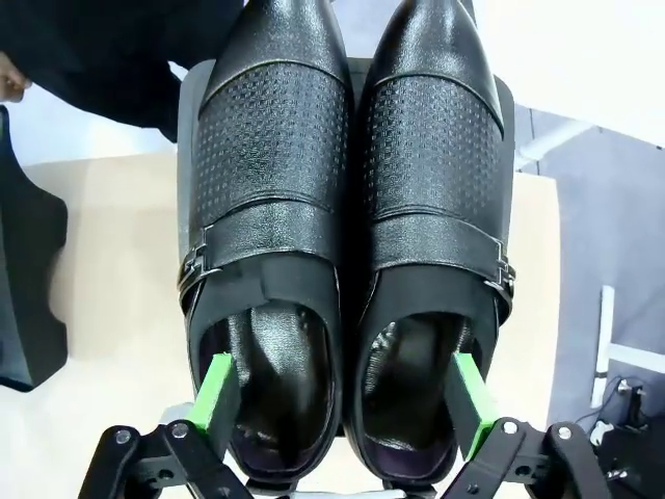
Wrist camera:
- the spot at (477, 444)/the spot at (327, 136) farther from lens: The spot at (327, 136)
- the spot at (579, 155)/the spot at (33, 391) farther from lens: The spot at (579, 155)
- the spot at (608, 386)/the spot at (335, 474) farther from lens: The spot at (608, 386)
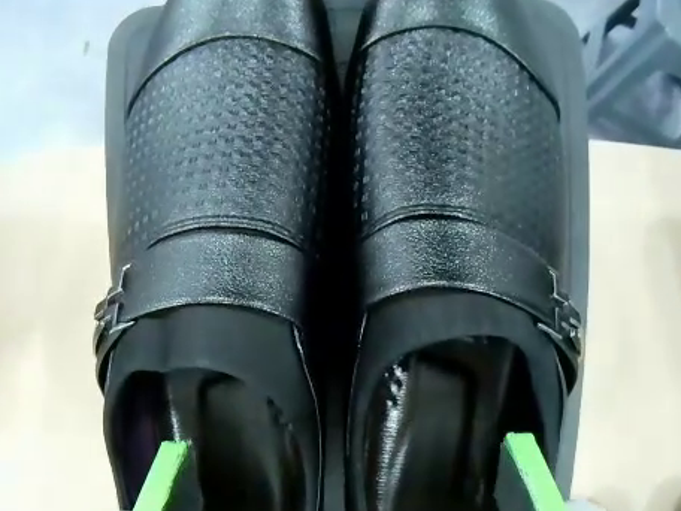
- the spot at (260, 471)/the spot at (651, 266) farther from lens: The spot at (651, 266)
- the spot at (672, 215)/the spot at (581, 193) farther from lens: The spot at (672, 215)
- the spot at (18, 21)/the spot at (266, 247) farther from lens: The spot at (18, 21)
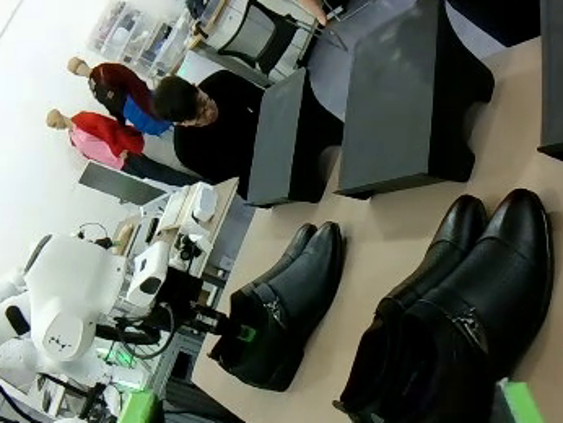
- the spot at (365, 246)/the spot at (474, 209) farther from lens: The spot at (365, 246)
- the spot at (539, 191)/the spot at (318, 46) farther from lens: The spot at (318, 46)
- the spot at (266, 25)/the spot at (366, 173) farther from lens: The spot at (266, 25)
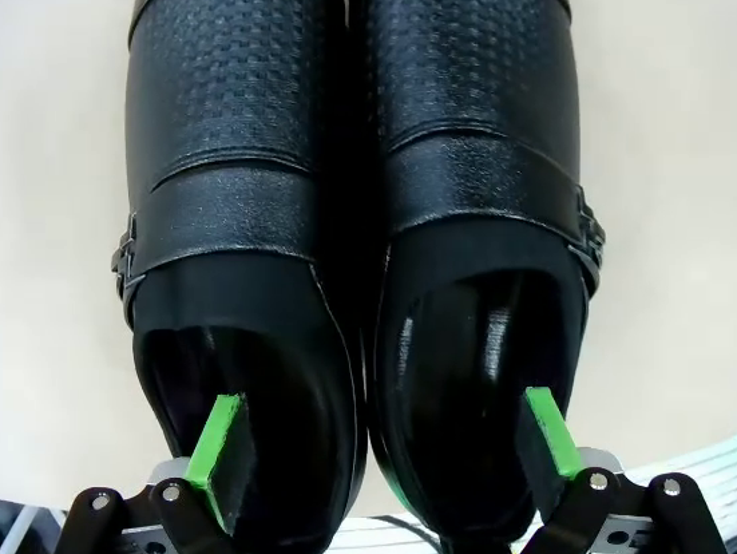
- the spot at (403, 44)/the spot at (684, 384) farther from lens: The spot at (684, 384)
- the spot at (141, 171)/the spot at (70, 155) farther from lens: The spot at (70, 155)
- the spot at (4, 443)/the spot at (343, 394) farther from lens: The spot at (4, 443)
